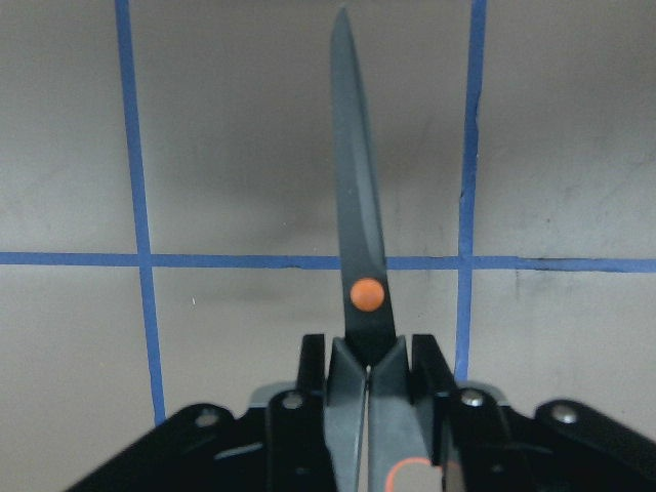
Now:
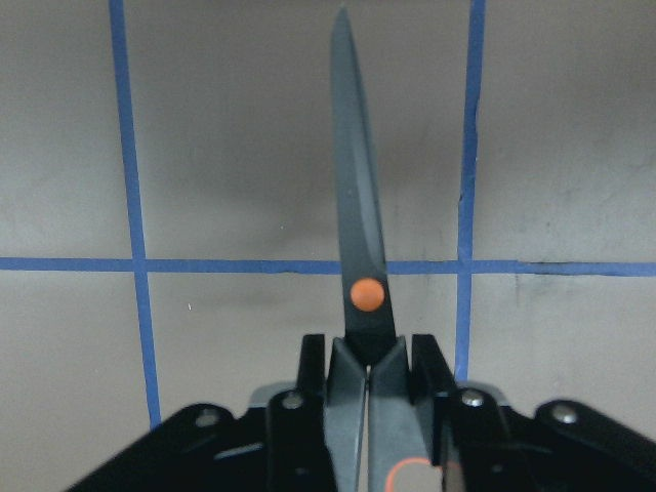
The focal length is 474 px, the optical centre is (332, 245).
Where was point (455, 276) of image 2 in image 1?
[456, 271]
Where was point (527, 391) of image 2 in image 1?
[527, 388]
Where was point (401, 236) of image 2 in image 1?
[402, 232]
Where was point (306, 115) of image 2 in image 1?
[309, 112]
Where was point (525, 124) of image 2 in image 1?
[525, 121]
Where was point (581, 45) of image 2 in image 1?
[581, 43]
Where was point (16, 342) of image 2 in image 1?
[23, 336]
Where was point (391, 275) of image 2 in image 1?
[391, 271]
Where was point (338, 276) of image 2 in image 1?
[339, 274]
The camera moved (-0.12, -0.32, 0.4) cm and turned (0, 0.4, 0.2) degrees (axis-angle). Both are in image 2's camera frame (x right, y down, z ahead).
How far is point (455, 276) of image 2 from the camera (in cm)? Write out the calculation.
In image 1: (456, 271)
Lens distortion: small
Corrected for the turn = (456, 271) rotated by (0, -0.4, -0.2) degrees = (453, 271)
Parallax in y = 271 - 276 = -5 px, too small to triangulate
Depth by eye ≈ 34.1 cm
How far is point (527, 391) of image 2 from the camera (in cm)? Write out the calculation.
In image 1: (527, 388)
Lens distortion: small
Corrected for the turn = (527, 388) rotated by (0, -0.4, -0.2) degrees = (524, 387)
Parallax in y = 387 - 391 = -4 px, too small to triangulate
Depth by eye ≈ 35.0 cm
